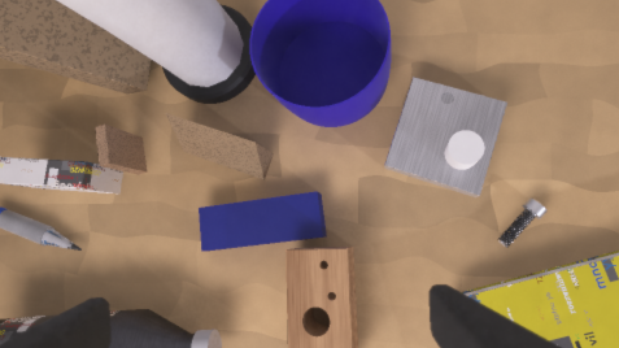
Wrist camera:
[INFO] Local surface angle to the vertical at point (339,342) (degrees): 90
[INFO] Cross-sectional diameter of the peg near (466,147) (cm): 2.4
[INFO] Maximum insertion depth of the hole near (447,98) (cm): 0.5
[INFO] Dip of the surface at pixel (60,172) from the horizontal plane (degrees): 0
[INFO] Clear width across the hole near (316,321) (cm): 2.0
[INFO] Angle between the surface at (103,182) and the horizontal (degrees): 90
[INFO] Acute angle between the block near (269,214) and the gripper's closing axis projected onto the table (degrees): 4
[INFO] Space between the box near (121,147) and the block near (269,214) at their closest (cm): 6.8
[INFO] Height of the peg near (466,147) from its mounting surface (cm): 3.1
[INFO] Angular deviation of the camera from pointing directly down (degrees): 12
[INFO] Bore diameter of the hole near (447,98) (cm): 0.9
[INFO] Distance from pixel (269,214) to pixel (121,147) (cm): 13.7
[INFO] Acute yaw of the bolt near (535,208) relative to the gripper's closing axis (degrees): 44
